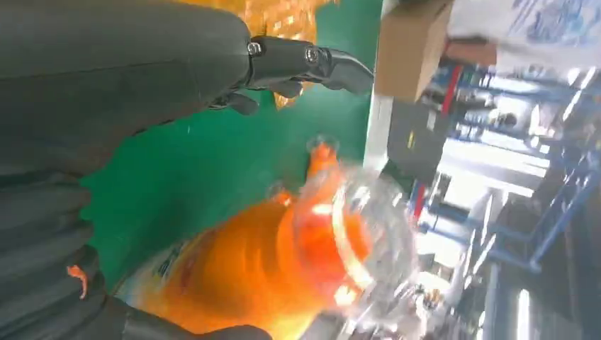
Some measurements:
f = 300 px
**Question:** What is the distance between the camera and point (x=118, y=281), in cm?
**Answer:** 31.3 centimeters.

